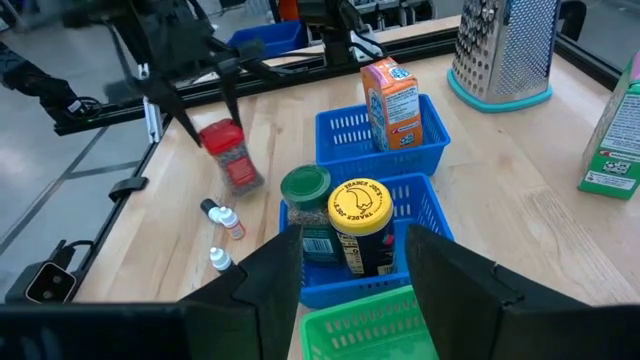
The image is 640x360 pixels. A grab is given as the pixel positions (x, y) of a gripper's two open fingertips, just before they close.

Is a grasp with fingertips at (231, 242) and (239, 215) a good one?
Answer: Yes

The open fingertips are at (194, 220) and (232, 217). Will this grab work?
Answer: No

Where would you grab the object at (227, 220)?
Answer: [[219, 237], [249, 219]]

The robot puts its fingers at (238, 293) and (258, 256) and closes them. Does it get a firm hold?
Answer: No

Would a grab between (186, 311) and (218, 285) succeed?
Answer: No

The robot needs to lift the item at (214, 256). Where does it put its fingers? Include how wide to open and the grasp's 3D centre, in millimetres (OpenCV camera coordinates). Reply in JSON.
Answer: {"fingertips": [[213, 290], [238, 248]], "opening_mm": 51, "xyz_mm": [-101, 89, 341]}

